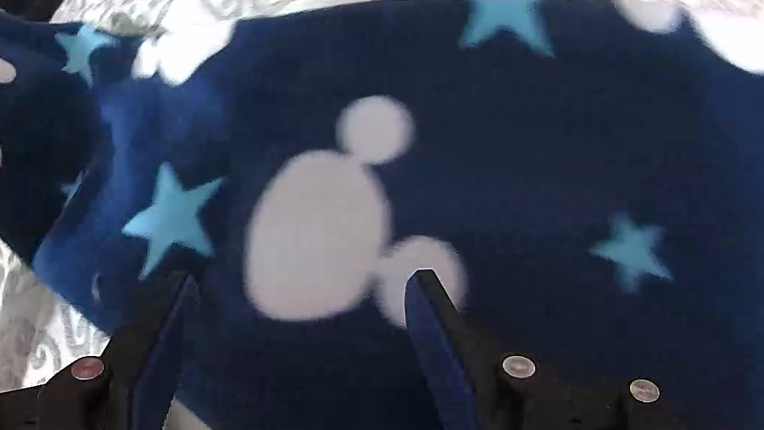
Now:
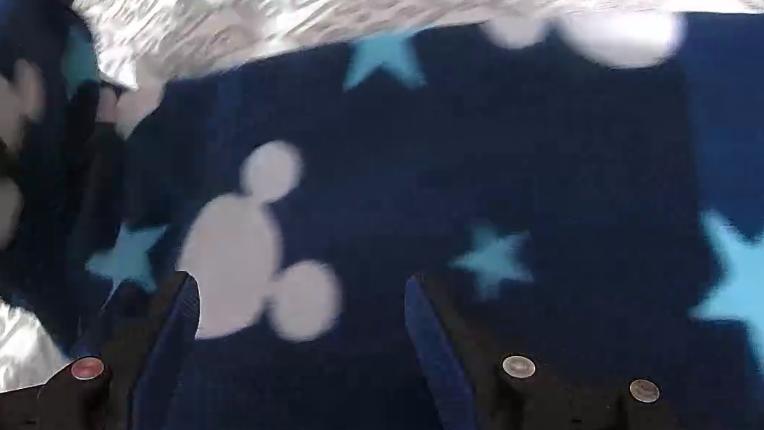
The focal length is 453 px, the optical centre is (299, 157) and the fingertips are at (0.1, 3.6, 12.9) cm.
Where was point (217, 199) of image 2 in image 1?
[304, 155]
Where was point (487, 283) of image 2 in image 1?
[629, 277]
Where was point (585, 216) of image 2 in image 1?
[714, 216]
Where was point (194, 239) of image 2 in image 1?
[271, 199]
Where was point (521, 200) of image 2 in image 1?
[654, 192]
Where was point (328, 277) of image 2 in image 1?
[449, 255]
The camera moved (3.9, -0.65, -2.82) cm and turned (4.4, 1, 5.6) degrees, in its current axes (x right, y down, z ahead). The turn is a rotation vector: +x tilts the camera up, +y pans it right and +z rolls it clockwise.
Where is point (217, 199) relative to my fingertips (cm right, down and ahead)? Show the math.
Match in image 1: (304, 155)
Lens distortion: small
Corrected for the turn = (304, 155) rotated by (-4.4, -1, -5.6) degrees = (298, 190)
Shift in x = 298 - 217 = 81 px
Pixels from centre = 298 - 299 = -1 px
Depth = (focal length * move right - pixels from centre * move ahead) / shift = (453 * 3.9 - (-1) * (-2.82)) / 81 = (1766.7 - 2.82) / 81 = 1763.88 / 81 = 21.8 cm
Right of the camera = (x - centre x) * depth / focal length = (217 - 299) * 21.8 / 453 = -3.9 cm
Down from the camera = (y - centre y) * depth / focal length = (199 - 157) * 21.8 / 453 = 2.0 cm
From the fingertips = (right, down, depth) - fingertips = (-3.9, 2.0, 21.8) - (0.1, 3.6, 12.9) = (-4.0, -1.6, 8.9) cm
Would the fingertips close on that exact spot? no
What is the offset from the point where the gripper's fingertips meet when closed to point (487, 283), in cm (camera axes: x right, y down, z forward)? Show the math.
Match in image 1: (629, 277)
Lens distortion: too large to triangulate
Depth by eye ~ 13.8 cm
Right of the camera ~ 6.3 cm
Down from the camera ~ 4.2 cm
From the fingertips = (right, down, depth) - fingertips = (6.3, 4.2, 13.8) - (0.1, 3.6, 12.9) = (6.2, 0.6, 0.9) cm
Would the fingertips close on that exact spot? no
